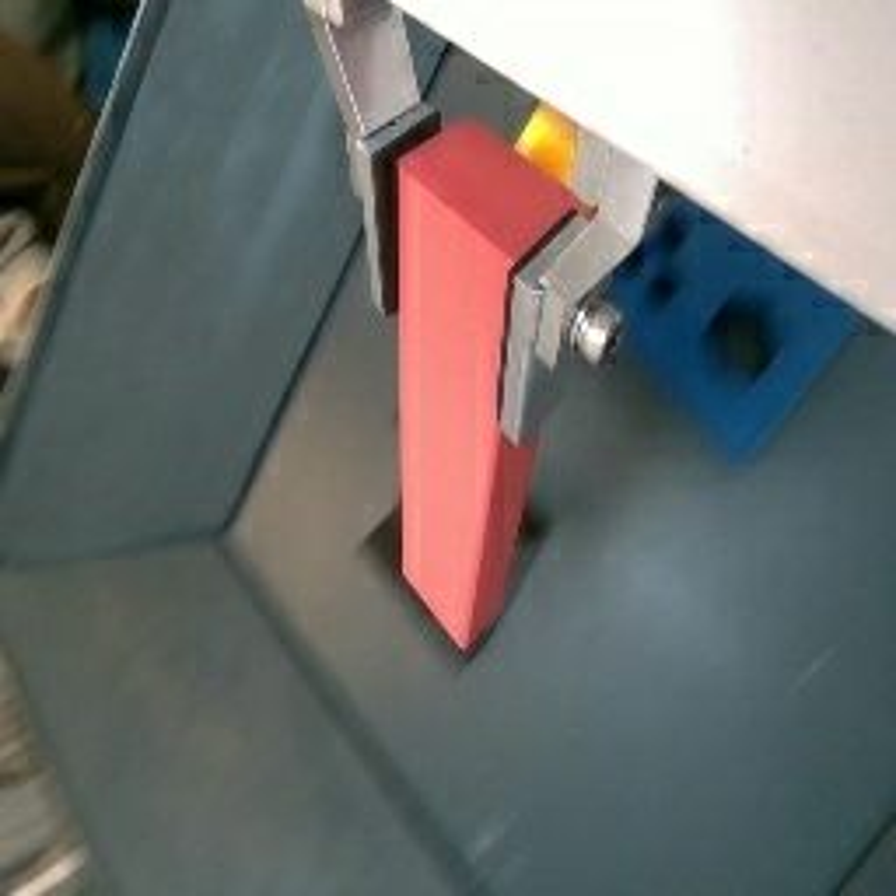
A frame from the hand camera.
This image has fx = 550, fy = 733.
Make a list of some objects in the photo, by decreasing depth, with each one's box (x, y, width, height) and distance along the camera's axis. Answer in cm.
blue block with holes: [612, 200, 246, 262], 36.3 cm
yellow block: [514, 105, 64, 81], 34.5 cm

